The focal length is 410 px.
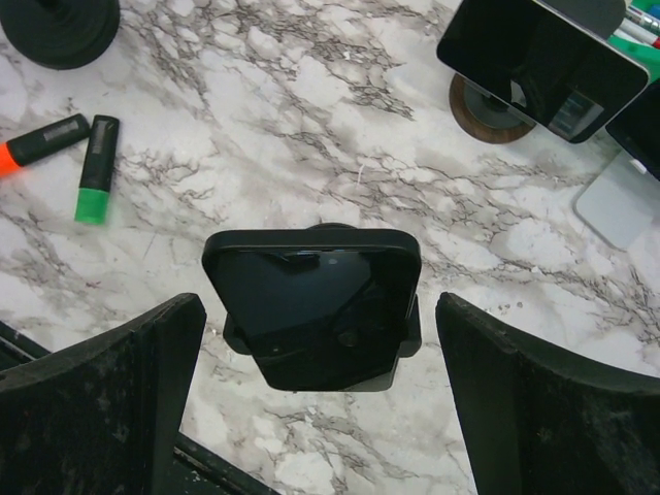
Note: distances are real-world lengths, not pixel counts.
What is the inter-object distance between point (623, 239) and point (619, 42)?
6.95 inches

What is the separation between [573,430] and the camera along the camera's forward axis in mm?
63

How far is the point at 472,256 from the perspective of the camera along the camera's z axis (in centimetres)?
39.2

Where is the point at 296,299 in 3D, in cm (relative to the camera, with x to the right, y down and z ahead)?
(-1.3, 1.7, 14.4)

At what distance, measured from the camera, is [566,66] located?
29.8cm

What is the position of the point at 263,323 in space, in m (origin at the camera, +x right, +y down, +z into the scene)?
(-0.028, 0.029, 0.160)

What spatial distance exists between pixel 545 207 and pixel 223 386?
0.357 m

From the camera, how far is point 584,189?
394 millimetres

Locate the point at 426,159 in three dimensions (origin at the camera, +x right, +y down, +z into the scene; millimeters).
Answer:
(91, -89, 395)

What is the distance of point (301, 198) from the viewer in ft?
1.291

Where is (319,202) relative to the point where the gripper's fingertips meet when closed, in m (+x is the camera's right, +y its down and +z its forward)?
(-0.008, -0.066, 0.244)

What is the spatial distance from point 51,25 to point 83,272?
0.238 meters

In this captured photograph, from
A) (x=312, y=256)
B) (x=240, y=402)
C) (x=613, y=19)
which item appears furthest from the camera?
(x=240, y=402)

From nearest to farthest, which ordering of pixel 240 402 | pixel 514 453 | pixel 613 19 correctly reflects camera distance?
1. pixel 514 453
2. pixel 613 19
3. pixel 240 402

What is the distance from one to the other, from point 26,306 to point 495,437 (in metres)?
0.448

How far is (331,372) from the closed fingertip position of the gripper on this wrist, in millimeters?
72

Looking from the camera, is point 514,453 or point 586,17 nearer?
point 514,453

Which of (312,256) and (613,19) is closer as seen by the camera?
(312,256)

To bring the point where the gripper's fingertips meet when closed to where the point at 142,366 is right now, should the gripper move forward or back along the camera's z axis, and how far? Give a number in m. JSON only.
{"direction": "back", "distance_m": 0.047}

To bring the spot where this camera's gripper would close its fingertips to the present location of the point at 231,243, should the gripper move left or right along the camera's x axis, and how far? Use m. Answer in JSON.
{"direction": "left", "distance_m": 0.025}

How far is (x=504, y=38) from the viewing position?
0.997 feet

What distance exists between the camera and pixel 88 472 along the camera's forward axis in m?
0.081

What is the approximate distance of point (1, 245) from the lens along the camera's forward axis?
0.392 metres

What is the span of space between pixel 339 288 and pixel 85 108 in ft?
1.281

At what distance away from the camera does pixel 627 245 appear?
38.5cm

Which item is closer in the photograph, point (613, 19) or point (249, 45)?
point (613, 19)

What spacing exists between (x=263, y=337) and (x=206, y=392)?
0.835 ft
